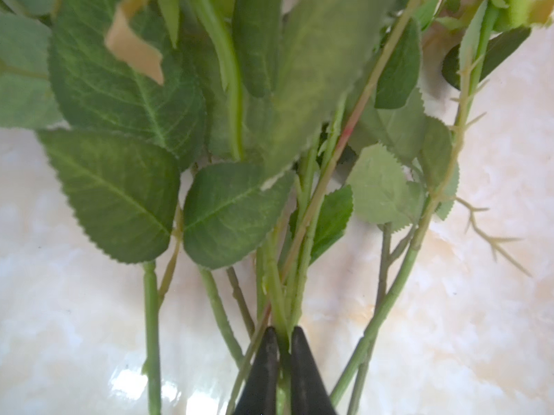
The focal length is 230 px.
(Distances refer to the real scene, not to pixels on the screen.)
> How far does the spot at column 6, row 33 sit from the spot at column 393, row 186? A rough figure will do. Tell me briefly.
15cm or so.
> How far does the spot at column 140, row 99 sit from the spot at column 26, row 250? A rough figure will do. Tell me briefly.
10cm or so.
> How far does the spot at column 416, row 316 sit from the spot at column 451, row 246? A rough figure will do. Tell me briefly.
5cm or so.
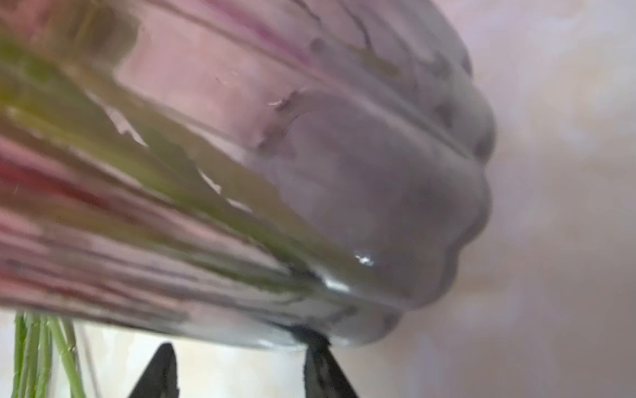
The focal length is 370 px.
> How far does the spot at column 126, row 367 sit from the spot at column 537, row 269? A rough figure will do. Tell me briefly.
18cm or so.
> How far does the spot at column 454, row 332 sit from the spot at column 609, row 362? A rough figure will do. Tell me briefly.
3cm or so.
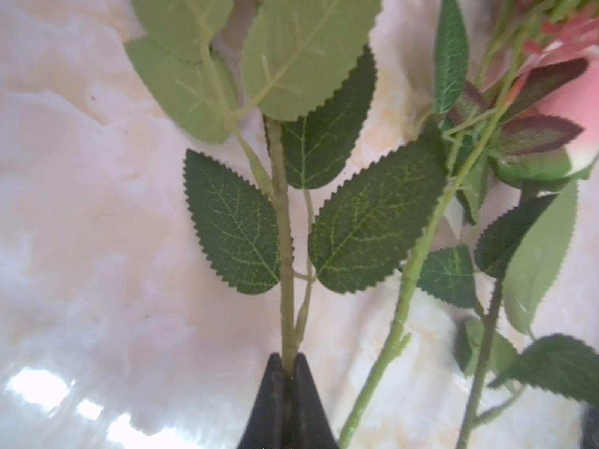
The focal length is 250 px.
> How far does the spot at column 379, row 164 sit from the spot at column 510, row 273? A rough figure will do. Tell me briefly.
10cm or so.
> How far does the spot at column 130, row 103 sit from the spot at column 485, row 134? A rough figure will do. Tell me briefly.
15cm or so.
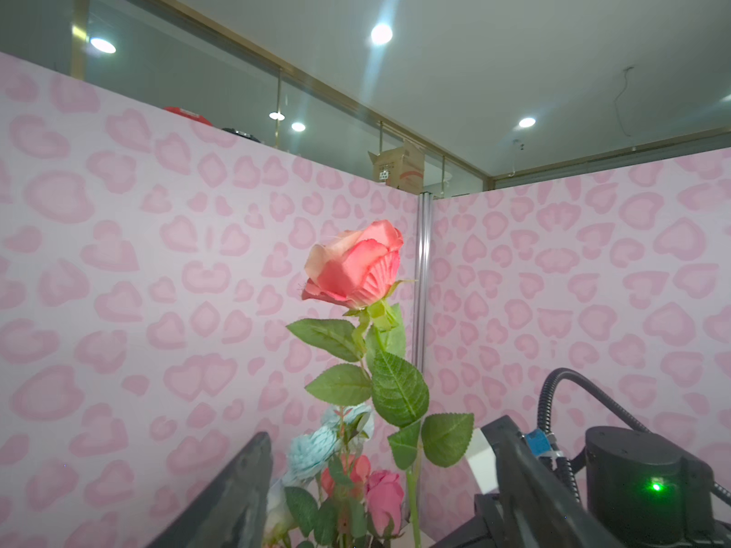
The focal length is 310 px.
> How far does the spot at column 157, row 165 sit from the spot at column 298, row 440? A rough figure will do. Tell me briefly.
48cm or so.
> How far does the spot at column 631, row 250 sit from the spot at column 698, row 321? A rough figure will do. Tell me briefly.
16cm or so.
